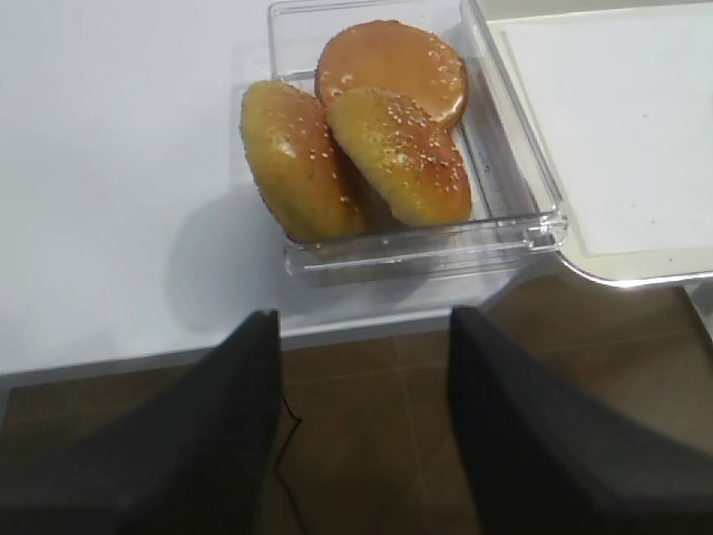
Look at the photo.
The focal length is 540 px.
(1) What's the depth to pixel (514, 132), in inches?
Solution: 12.2 inches
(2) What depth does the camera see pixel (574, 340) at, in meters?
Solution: 1.097 meters
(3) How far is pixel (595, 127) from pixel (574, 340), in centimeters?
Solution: 84.4 centimeters
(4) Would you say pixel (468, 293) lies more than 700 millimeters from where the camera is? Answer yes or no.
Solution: no
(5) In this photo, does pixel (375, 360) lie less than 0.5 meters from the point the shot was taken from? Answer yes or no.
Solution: no
